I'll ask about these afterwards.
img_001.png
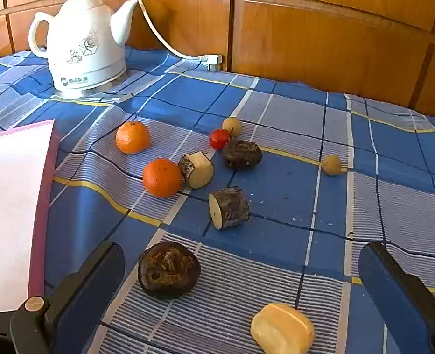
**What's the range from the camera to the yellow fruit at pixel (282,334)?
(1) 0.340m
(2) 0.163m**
(2) 0.163m

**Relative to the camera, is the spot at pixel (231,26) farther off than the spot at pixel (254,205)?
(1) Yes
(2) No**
(1) Yes

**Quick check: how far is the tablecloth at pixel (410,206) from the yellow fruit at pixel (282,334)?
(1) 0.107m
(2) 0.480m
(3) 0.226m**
(3) 0.226m

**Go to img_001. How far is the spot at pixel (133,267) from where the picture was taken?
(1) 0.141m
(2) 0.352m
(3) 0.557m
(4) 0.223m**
(4) 0.223m

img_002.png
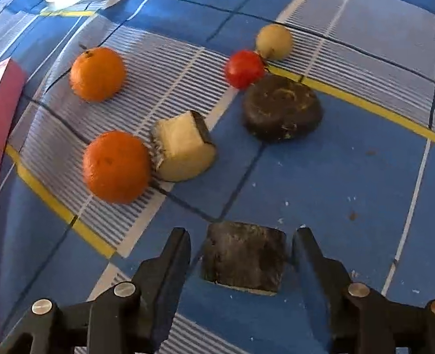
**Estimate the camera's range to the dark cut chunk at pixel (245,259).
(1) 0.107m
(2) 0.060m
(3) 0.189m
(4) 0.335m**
(1) 0.107m

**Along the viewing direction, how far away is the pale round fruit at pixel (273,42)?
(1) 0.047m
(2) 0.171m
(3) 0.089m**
(2) 0.171m

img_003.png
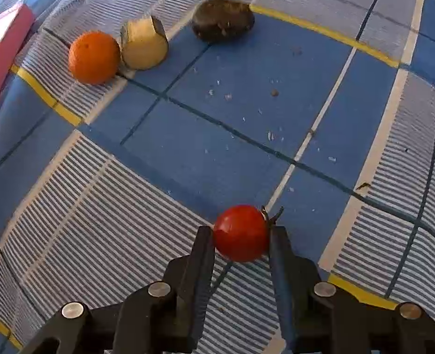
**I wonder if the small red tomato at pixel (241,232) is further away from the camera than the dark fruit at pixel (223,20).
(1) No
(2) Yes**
(1) No

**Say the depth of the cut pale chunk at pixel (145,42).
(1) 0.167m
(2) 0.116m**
(1) 0.167m

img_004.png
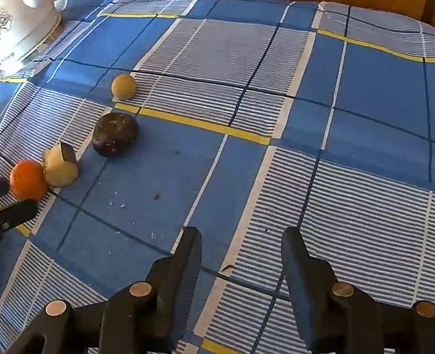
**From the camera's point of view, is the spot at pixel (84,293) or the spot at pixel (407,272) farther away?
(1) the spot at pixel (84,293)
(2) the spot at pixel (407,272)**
(1) the spot at pixel (84,293)

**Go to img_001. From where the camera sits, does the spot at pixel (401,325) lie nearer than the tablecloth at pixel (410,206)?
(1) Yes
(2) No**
(1) Yes

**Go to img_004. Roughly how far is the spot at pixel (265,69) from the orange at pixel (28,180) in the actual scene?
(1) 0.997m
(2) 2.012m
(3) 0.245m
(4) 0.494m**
(3) 0.245m

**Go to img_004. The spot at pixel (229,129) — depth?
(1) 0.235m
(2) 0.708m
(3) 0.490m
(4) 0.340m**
(1) 0.235m

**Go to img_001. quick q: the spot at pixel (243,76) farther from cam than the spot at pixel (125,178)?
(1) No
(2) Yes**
(2) Yes

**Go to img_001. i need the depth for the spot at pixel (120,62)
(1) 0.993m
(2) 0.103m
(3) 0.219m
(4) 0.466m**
(4) 0.466m

